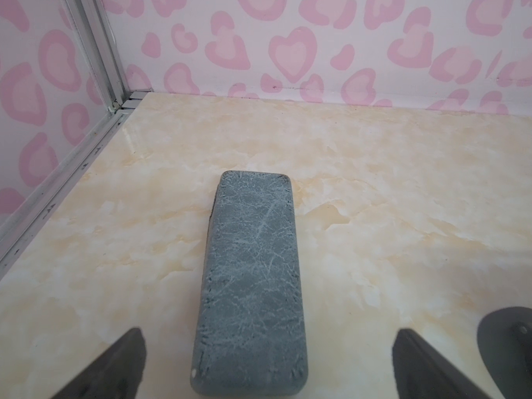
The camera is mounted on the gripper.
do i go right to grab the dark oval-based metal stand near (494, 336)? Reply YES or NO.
YES.
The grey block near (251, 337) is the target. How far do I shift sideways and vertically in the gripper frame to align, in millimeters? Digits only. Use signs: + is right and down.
-9, 51
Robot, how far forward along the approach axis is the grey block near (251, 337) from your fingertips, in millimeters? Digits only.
40
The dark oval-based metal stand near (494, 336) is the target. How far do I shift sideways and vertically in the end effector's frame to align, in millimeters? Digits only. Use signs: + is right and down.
164, 81
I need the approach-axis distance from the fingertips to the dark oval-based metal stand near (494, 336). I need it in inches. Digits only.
2.4
